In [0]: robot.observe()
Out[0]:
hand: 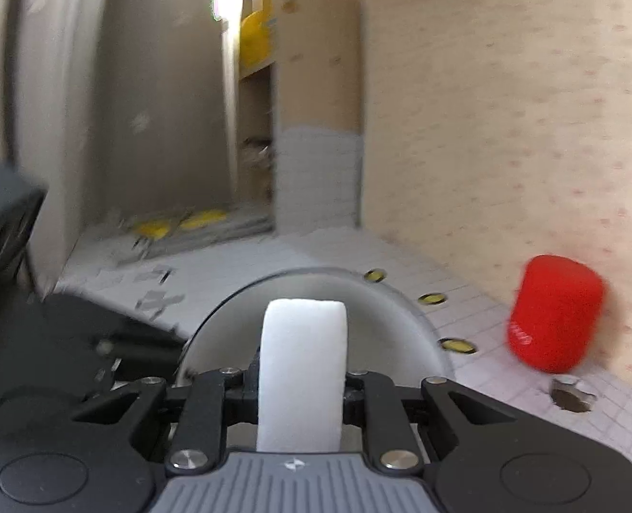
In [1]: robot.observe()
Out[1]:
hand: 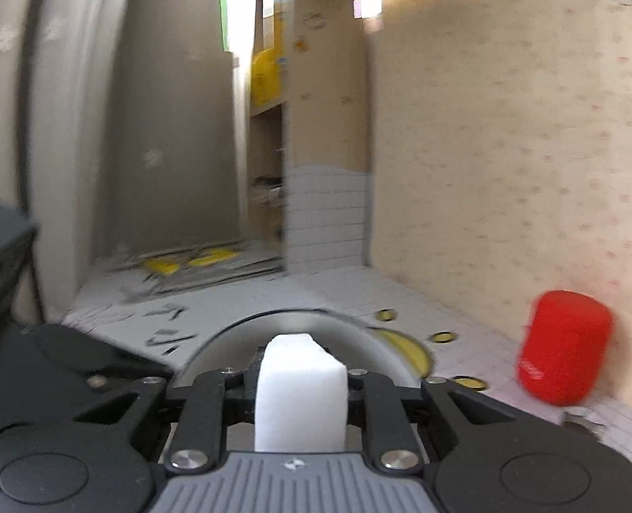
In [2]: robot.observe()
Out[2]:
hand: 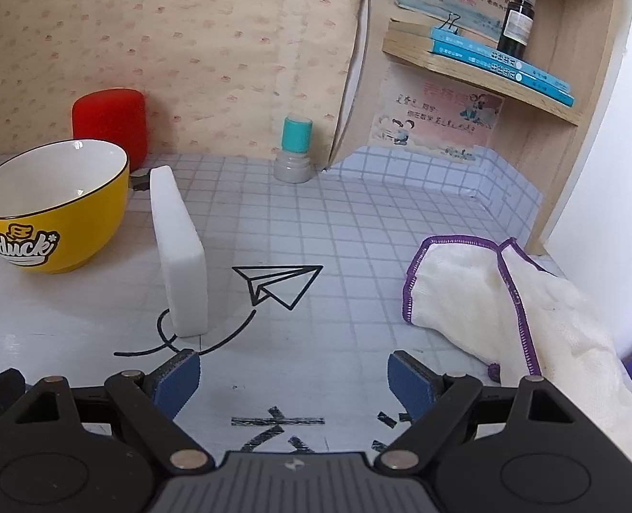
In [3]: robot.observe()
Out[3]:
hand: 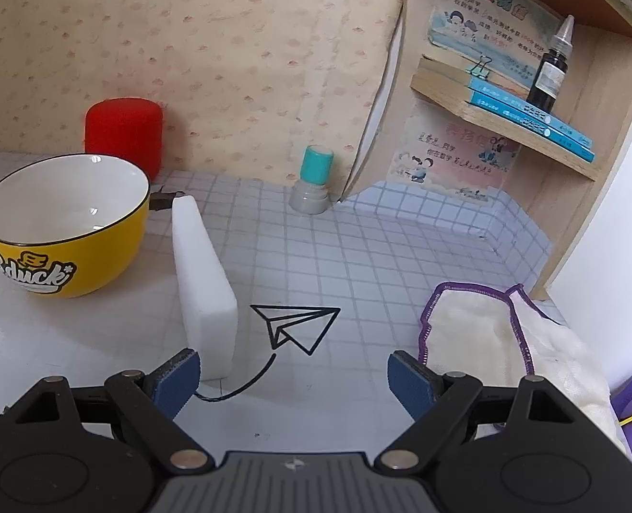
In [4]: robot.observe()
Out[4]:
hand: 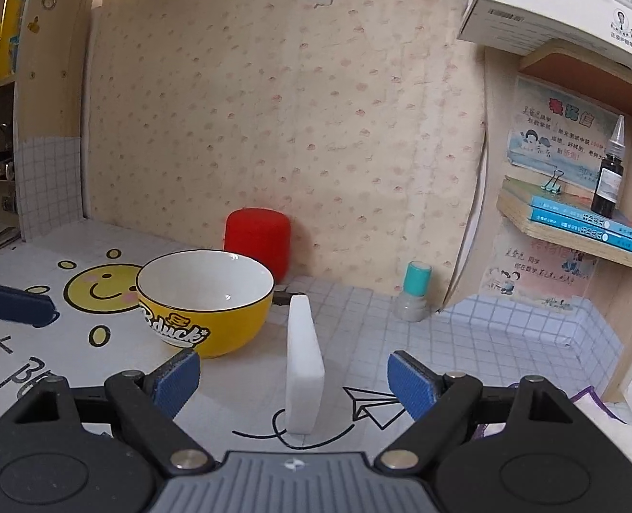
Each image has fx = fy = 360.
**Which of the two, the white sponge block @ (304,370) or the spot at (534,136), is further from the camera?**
The spot at (534,136) is deeper.

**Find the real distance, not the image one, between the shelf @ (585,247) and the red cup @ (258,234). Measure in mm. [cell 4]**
Close to 328 millimetres.

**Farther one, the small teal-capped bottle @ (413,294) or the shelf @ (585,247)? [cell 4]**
The more distant is the small teal-capped bottle.

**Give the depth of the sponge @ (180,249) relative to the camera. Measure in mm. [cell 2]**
Somewhere near 158 millimetres.

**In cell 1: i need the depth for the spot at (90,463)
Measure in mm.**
The camera is 47 millimetres from the spot at (90,463).

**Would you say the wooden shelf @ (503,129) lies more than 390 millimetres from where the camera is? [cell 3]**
no

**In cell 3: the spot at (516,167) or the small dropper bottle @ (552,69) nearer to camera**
The small dropper bottle @ (552,69) is closer to the camera.

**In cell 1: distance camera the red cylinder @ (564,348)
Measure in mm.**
Its depth is about 219 millimetres.

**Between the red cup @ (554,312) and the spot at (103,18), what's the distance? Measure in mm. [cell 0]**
It's about 731 millimetres.

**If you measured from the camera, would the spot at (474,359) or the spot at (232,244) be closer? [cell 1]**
The spot at (474,359) is closest.

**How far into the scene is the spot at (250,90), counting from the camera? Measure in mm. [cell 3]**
Its depth is about 321 millimetres.

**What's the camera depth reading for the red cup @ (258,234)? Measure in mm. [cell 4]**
Estimated at 395 millimetres.

